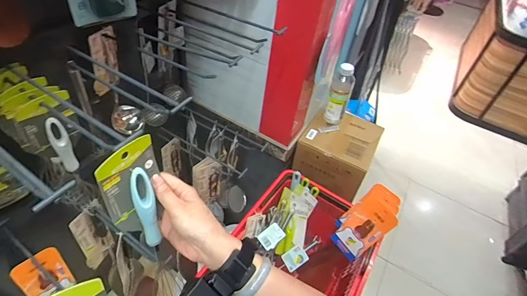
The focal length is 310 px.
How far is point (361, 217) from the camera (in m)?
0.795
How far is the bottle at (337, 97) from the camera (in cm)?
97.2
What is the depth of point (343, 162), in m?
0.945
